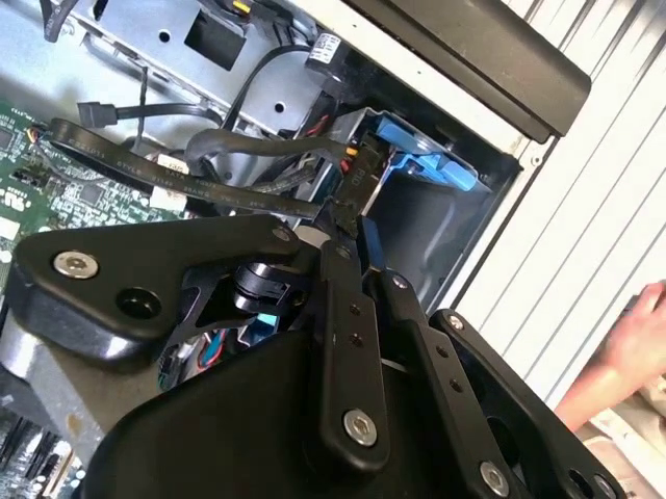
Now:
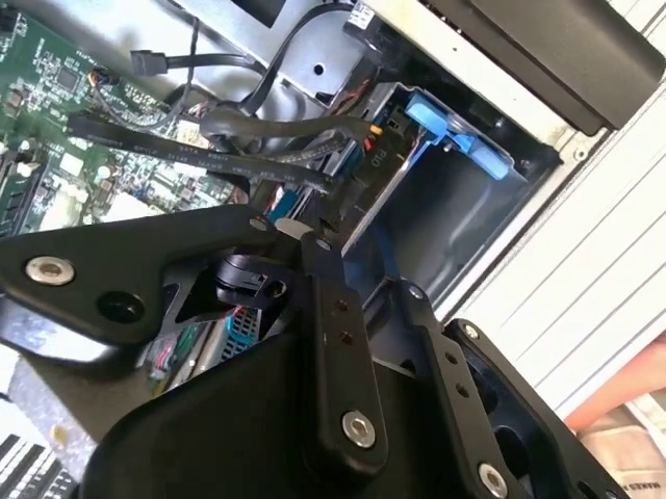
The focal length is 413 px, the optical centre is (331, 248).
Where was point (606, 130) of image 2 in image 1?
[553, 138]
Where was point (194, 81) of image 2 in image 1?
[144, 132]
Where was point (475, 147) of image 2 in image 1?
[442, 163]
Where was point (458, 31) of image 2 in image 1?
[420, 57]
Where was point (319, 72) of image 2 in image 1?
[280, 110]
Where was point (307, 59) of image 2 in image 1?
[267, 99]
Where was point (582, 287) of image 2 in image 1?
[533, 300]
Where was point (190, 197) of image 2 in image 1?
hidden
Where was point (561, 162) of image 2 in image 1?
[521, 169]
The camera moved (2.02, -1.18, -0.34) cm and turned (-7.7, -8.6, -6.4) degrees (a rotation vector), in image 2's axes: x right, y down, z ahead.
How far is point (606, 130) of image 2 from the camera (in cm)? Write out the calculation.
Same point in image 1: (553, 138)
Lens distortion: small
Without the rotation = (553, 138) rotated by (7.7, 8.6, 6.4) degrees = (670, 94)
Disparity in x = 670 − 606 = 64 px
Pixels from centre = 670 − 331 = 339 px
Depth = (focal length × move right − pixels from centre × move ahead) / disparity = (413 × 2.02 − 339 × (-0.34)) / 64 = (834.26 − (-115.26)) / 64 = 949.52 / 64 = 14.8 cm
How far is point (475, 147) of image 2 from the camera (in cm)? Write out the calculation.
Same point in image 1: (442, 163)
Lens distortion: small
Without the rotation = (442, 163) rotated by (7.7, 8.6, 6.4) degrees = (531, 114)
Disparity in x = 531 − 475 = 56 px
Pixels from centre = 531 − 331 = 200 px
Depth = (focal length × move right − pixels from centre × move ahead) / disparity = (413 × 2.02 − 200 × (-0.34)) / 56 = (834.26 − (-68)) / 56 = 902.26 / 56 = 16.1 cm
